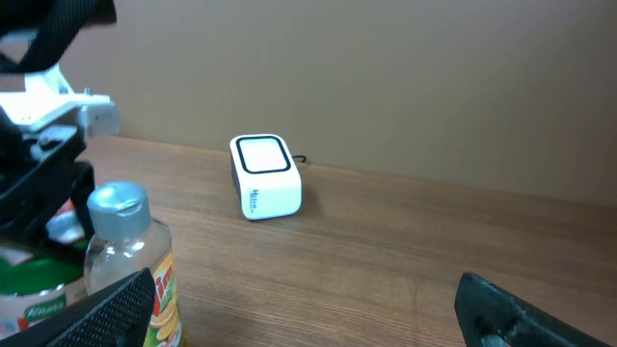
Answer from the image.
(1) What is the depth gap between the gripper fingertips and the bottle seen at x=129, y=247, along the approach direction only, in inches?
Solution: 3.0 in
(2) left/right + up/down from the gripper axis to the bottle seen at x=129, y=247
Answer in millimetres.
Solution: left by 105 mm; down by 46 mm
